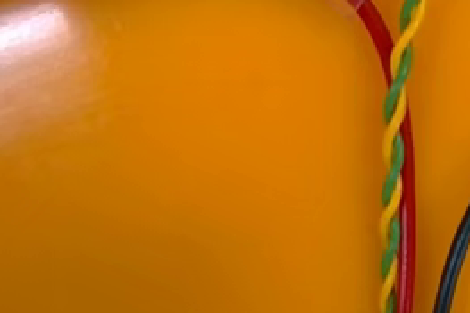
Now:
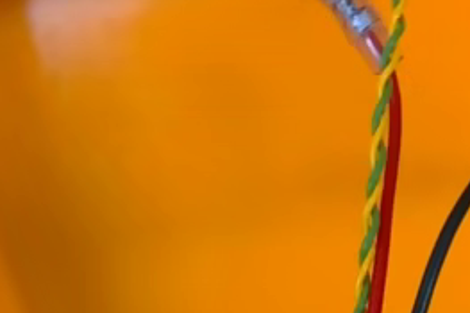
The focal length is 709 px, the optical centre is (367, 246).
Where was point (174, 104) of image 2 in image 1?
out of view
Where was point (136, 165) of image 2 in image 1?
out of view
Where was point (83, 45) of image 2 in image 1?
out of view
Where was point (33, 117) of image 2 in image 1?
out of view
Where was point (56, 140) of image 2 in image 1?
out of view
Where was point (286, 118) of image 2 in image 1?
out of view
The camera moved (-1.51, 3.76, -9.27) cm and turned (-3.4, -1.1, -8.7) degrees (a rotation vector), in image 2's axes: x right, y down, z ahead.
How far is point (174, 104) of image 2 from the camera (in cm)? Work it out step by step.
In image 1: out of view, so can't triangulate
Estimated depth ≈ 18.5 cm
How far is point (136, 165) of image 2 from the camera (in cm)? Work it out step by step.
In image 1: out of view, so can't triangulate
Estimated depth ≈ 19.2 cm
